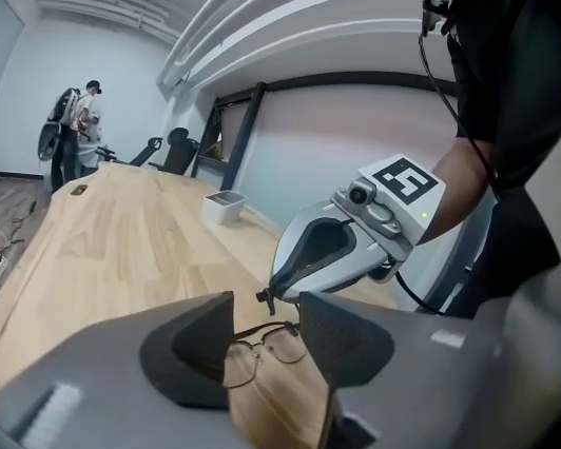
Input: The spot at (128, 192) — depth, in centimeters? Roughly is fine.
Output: Roughly 39 cm.
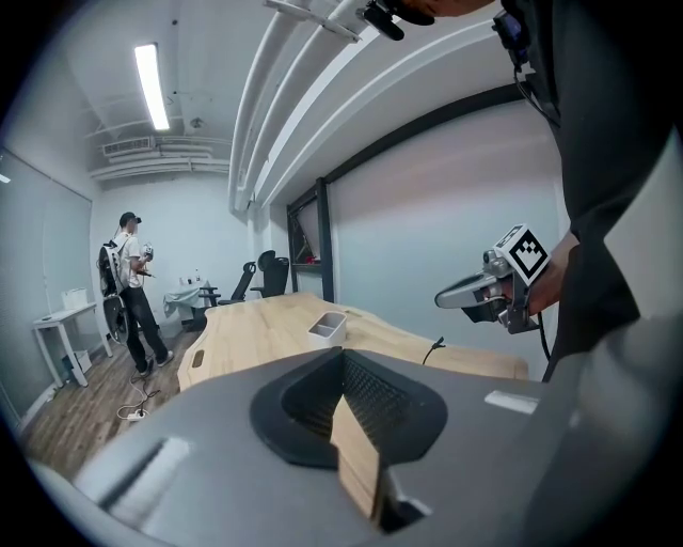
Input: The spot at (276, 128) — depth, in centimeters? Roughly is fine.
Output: Roughly 99 cm.
